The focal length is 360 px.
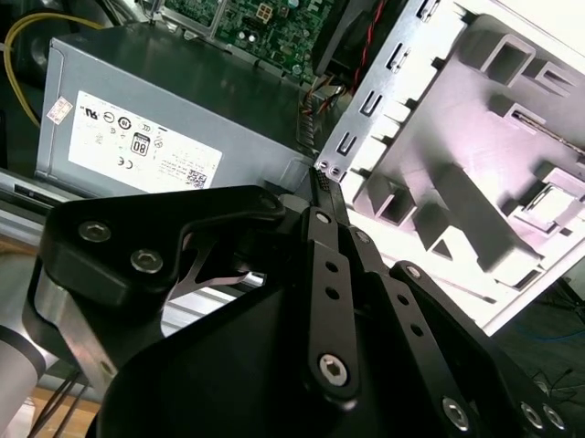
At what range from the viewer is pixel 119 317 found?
0.074 metres

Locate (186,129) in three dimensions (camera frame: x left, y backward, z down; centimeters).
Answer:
(5.5, -18.9, -4.6)

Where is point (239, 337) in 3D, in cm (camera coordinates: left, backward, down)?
(1.0, -7.2, 2.4)

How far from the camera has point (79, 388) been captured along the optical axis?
52.5cm

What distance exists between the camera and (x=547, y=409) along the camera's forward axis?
0.266ft

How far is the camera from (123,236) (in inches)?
3.15

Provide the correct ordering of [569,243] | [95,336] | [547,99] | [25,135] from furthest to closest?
[569,243] → [547,99] → [25,135] → [95,336]

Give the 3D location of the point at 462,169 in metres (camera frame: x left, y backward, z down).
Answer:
(-0.166, -0.351, -0.046)

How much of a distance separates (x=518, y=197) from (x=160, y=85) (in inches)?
14.26

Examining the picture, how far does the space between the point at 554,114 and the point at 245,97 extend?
28.7 cm

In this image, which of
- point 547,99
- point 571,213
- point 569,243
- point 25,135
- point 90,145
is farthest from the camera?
point 569,243

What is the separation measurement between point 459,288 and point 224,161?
1.229 ft

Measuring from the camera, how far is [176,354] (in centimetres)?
6.3

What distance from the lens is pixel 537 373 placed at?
6.238 ft

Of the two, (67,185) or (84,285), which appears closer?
(84,285)

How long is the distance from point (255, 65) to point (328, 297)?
0.274 meters

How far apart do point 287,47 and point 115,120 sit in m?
0.164

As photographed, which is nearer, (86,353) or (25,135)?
(86,353)

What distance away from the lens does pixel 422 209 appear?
38.7 cm

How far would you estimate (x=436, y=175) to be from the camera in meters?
0.365

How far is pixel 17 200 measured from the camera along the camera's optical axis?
205 mm

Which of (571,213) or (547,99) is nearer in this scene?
(547,99)

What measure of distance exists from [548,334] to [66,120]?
2.152m
